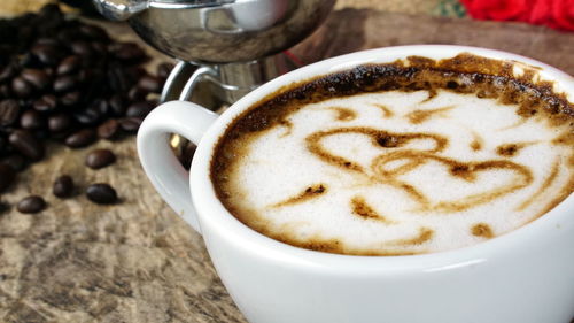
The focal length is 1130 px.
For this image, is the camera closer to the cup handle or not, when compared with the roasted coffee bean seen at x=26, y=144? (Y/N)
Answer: Y
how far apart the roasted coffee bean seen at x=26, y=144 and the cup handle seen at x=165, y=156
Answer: 93 millimeters
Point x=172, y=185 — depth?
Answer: 285 millimeters
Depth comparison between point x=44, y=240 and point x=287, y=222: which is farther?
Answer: point x=44, y=240
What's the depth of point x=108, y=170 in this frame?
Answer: 354 millimeters
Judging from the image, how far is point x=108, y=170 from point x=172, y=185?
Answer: 74 millimeters
